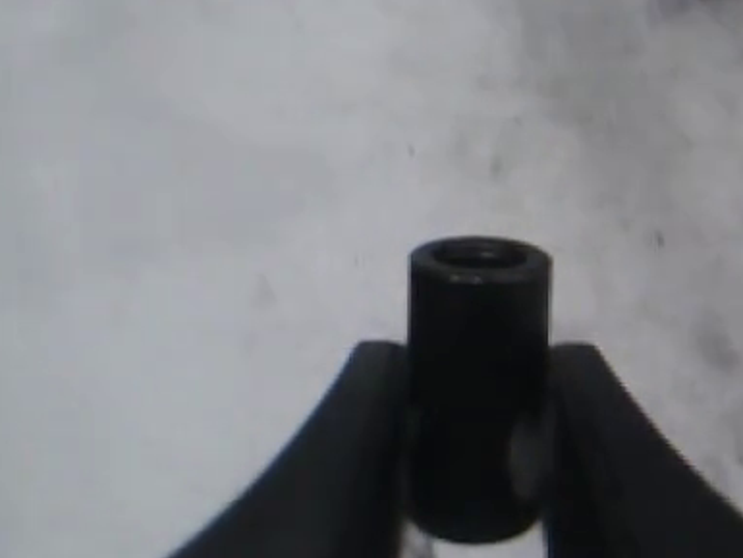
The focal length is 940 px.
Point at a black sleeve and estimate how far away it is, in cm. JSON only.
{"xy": [475, 306], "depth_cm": 10.8}
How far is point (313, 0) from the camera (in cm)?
37.7
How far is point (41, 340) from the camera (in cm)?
33.6
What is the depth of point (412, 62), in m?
0.371
